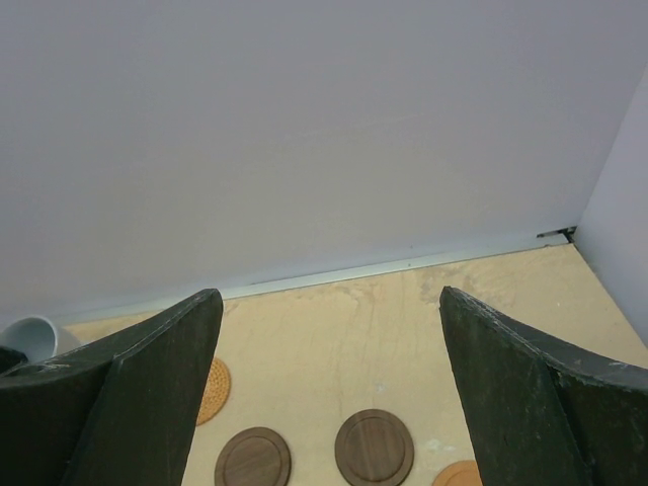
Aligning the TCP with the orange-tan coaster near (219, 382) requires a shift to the left.
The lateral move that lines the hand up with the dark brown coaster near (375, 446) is 51 mm to the right.
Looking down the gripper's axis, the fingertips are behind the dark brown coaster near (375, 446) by 35 mm.
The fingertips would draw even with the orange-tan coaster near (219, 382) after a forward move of 122 mm.
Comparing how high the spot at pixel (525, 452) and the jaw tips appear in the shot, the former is lower.
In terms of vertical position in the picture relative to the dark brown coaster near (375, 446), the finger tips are further up.
